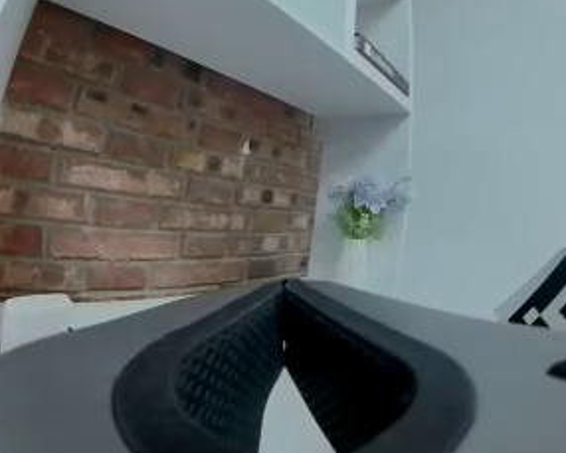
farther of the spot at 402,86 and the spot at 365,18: the spot at 365,18
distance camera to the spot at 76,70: 380 mm
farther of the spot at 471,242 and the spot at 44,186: the spot at 471,242
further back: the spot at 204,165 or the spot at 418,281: the spot at 418,281
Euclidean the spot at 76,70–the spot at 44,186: 196 mm
